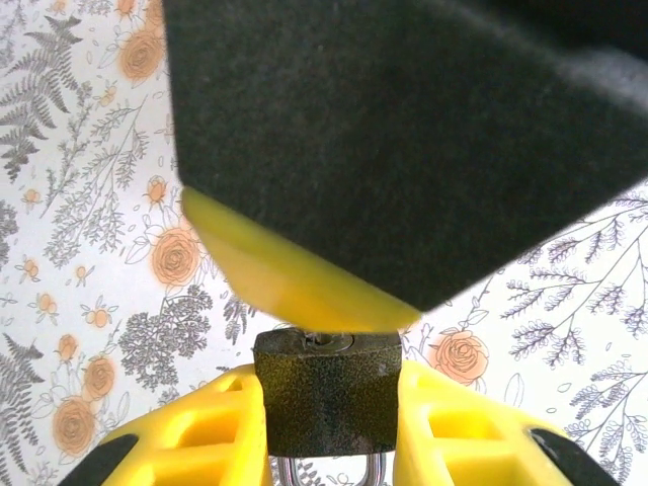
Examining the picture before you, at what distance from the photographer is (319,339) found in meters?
0.09

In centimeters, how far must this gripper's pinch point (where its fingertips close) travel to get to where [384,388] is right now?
1.6

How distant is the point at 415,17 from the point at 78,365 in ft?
1.12

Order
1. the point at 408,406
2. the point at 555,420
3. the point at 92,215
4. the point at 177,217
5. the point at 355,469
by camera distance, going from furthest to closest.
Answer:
the point at 92,215 > the point at 177,217 > the point at 355,469 > the point at 555,420 > the point at 408,406

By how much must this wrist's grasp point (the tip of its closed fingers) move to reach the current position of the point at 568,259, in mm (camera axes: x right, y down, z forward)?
(123, -26, 109)

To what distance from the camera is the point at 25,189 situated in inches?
13.38

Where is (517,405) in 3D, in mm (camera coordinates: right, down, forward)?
(98, 83, 201)

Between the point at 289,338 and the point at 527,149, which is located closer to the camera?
the point at 527,149

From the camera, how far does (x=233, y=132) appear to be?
4.6 cm

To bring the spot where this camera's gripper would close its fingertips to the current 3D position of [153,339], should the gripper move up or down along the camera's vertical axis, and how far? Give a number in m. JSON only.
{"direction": "down", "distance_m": 0.033}

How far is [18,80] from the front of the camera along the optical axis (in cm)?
36.3

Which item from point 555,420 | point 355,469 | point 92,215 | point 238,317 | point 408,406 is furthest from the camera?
point 92,215

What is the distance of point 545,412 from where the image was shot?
196 mm

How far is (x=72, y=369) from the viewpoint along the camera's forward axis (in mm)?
295

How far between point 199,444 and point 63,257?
1.013 ft

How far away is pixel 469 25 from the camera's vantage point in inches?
1.41

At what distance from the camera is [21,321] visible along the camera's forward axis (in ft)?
1.05

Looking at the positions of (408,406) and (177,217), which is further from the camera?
(177,217)

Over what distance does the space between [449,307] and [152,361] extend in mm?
203

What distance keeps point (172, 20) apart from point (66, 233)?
0.34 metres

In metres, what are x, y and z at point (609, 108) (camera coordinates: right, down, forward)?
(0.026, -0.012, 0.036)

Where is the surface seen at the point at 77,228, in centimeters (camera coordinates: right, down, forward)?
(-20.1, -1.2, 31.4)

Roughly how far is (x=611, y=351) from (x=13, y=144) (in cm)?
47.5

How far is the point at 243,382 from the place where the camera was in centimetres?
8.3

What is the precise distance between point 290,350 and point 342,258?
4.1 centimetres

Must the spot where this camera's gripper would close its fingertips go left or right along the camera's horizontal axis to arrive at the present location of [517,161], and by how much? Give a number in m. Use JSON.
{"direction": "right", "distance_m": 0.017}
